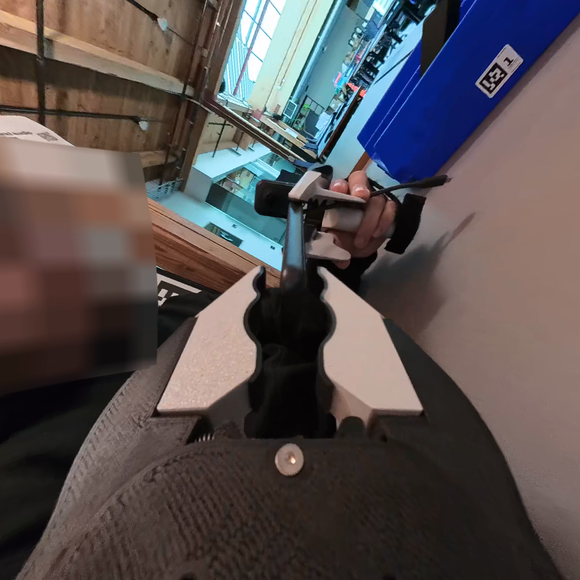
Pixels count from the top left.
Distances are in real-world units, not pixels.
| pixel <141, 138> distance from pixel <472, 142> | 17 ft |
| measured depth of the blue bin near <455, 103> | 1 ft |
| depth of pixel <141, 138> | 14 ft |
